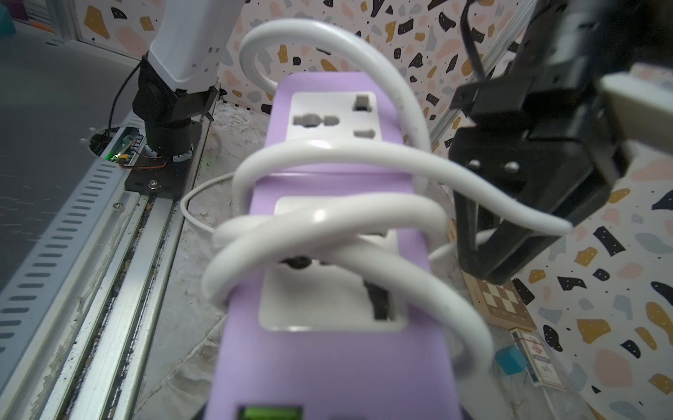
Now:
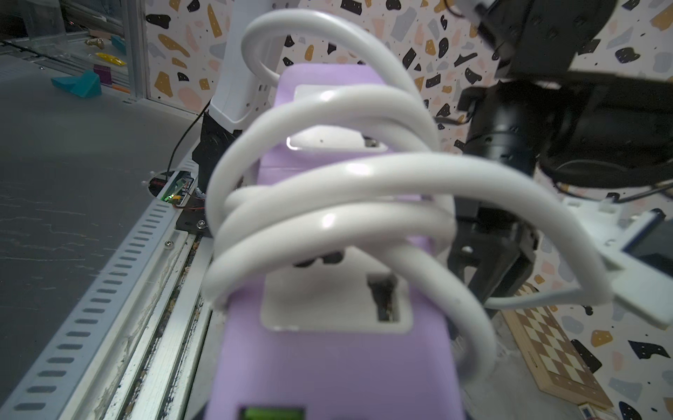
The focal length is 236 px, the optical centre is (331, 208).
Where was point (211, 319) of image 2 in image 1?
[169, 277]
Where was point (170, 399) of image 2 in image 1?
[131, 350]
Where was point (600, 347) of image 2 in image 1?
[535, 283]
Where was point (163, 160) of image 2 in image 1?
[104, 114]
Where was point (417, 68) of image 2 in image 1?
[389, 11]
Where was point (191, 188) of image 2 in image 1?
[140, 146]
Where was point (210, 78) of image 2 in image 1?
[153, 17]
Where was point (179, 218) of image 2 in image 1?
[128, 178]
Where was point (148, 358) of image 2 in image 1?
[105, 316]
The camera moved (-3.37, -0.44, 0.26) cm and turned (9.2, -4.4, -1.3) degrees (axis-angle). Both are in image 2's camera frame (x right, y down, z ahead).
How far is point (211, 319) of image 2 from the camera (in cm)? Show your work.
In image 1: (169, 277)
Lens distortion: small, but non-square pixels can throw off triangulation
Estimated depth: about 28.8 cm
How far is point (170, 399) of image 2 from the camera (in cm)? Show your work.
In image 1: (131, 350)
Lens distortion: small, but non-square pixels can throw off triangulation
Estimated depth: about 22.5 cm
